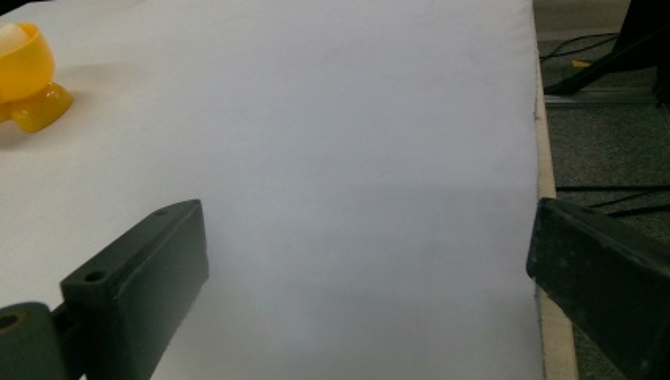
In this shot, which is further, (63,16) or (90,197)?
(63,16)

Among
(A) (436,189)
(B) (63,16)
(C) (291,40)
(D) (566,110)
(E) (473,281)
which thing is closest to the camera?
(E) (473,281)

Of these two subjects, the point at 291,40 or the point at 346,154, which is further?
the point at 291,40

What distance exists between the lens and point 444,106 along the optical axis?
188 millimetres

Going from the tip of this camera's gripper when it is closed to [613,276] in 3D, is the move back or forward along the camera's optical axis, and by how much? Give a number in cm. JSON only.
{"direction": "back", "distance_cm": 4.6}

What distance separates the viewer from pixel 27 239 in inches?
7.08

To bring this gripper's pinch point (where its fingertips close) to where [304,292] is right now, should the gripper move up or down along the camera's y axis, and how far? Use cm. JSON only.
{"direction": "down", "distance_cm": 3.3}

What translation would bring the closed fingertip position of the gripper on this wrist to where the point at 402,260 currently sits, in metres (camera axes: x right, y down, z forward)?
(0.017, 0.021, 0.020)

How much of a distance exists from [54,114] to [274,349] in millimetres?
274

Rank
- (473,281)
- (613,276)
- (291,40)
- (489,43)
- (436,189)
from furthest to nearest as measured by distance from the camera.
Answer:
(291,40), (489,43), (436,189), (473,281), (613,276)

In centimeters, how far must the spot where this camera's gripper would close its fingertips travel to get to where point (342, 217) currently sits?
4.0

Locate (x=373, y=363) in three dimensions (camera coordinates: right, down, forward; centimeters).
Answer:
(1.3, 5.6, 11.0)

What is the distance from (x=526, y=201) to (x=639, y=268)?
0.265 feet

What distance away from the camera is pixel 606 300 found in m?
0.068

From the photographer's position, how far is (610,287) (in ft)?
0.219

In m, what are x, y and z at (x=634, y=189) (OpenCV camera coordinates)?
(0.741, -0.001, 0.842)

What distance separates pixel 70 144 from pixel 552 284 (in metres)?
0.289

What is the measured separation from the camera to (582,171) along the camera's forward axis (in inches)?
35.55

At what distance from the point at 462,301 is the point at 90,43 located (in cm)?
45.0

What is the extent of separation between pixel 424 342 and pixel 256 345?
58 mm

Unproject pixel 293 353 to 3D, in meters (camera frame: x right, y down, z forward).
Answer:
(-0.014, 0.056, 0.117)

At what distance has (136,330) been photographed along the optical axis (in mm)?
62

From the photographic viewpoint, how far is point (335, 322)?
121 millimetres

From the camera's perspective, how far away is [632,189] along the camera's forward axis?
33.19 inches

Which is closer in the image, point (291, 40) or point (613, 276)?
point (613, 276)

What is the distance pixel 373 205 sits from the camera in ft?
0.501

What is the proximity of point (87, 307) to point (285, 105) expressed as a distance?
177 mm
